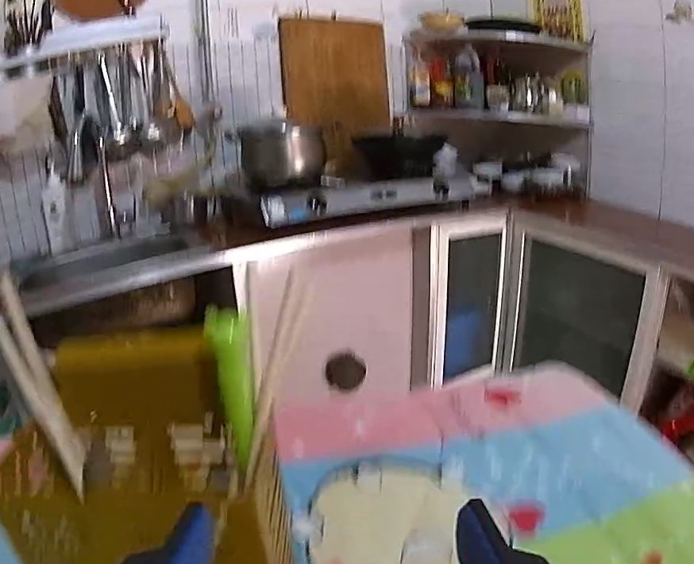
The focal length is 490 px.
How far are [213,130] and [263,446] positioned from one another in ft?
4.83

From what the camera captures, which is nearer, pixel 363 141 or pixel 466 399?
pixel 466 399

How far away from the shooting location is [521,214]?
1489 millimetres

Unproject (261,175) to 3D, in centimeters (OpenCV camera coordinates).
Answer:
(-23.2, -30.0, 132.8)

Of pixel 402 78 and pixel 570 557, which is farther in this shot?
pixel 402 78

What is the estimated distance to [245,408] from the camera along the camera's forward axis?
0.23m

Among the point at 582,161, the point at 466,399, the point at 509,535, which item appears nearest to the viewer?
the point at 509,535

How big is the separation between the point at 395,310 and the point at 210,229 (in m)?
0.59

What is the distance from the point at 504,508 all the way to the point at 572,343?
1.26 meters

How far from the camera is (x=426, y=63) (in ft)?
6.13

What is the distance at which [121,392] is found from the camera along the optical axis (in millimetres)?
248

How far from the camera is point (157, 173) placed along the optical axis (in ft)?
4.79

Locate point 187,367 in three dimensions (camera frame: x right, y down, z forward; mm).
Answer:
(-84, 43, 246)

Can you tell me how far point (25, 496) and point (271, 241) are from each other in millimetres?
1004

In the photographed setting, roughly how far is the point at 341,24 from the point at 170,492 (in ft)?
6.05

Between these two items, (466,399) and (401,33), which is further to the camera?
(401,33)

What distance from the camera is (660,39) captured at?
1384 millimetres

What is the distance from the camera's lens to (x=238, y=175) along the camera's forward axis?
1598 mm

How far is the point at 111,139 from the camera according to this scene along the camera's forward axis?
4.223 ft

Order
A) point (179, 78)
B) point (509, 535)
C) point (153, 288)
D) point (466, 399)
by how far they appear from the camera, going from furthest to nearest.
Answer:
point (179, 78)
point (153, 288)
point (466, 399)
point (509, 535)

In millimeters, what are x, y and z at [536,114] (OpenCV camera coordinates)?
(710, -663, 1699)

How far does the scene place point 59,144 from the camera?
1.28 m

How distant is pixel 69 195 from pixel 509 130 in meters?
1.76
